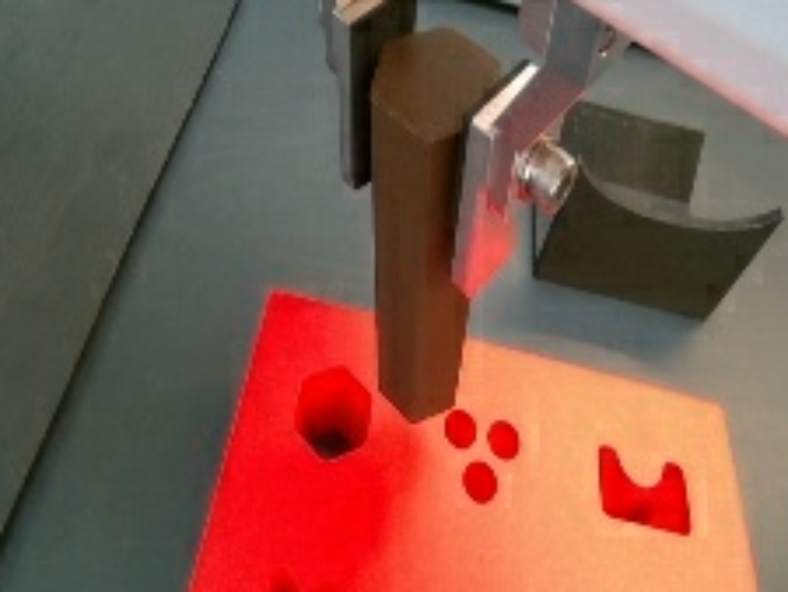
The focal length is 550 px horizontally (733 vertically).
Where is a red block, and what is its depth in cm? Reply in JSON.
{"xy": [579, 537], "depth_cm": 23.3}
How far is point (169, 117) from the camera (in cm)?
36.3
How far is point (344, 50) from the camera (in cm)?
13.0
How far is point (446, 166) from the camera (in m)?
0.127
